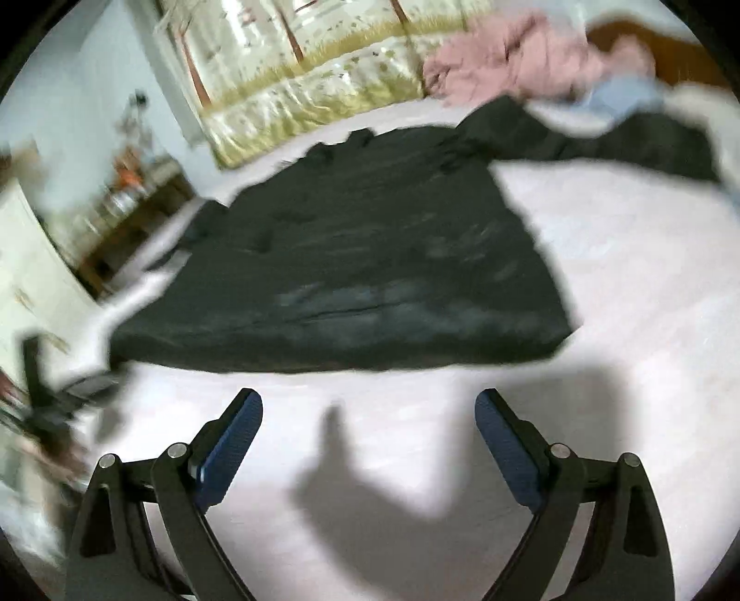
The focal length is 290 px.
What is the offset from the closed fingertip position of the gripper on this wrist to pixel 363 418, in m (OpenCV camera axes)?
(-0.004, 0.027, 0.032)

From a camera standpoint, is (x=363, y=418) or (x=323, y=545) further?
(x=363, y=418)

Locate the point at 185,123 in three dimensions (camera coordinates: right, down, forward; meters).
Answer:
(-1.159, -1.198, 1.221)

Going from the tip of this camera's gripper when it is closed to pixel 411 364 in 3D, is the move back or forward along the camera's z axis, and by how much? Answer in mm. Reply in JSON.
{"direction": "forward", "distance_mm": 38}

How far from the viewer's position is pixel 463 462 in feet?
0.405

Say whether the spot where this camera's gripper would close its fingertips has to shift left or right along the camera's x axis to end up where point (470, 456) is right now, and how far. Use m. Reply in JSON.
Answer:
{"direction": "right", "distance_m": 0.051}

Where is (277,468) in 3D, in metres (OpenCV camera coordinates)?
(-0.057, 0.099, 0.154)

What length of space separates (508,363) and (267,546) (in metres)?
0.182

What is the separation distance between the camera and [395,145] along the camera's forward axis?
0.469 metres

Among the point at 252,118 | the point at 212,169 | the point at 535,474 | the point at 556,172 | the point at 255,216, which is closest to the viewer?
the point at 535,474

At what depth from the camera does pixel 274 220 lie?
1.372ft

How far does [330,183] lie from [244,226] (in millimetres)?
170

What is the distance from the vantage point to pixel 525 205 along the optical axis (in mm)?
252

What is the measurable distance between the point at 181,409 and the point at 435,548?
0.795ft

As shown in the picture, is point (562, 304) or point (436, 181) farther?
point (436, 181)

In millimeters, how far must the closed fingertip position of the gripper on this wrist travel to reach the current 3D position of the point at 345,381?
56

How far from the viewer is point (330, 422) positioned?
0.546 feet

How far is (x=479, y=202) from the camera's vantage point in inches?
10.30

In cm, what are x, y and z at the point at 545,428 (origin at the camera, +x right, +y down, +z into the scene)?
(9.1, 6.0, 11.6)

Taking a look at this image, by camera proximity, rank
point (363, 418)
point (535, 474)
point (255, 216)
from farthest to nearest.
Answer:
point (255, 216), point (363, 418), point (535, 474)

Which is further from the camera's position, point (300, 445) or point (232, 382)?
point (232, 382)

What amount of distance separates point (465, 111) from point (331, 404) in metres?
0.883

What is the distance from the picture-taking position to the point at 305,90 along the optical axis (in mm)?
1031

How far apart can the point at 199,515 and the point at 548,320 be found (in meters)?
0.165

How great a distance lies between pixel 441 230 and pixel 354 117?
1200 millimetres

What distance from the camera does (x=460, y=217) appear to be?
0.816 feet

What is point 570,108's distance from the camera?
0.465 meters
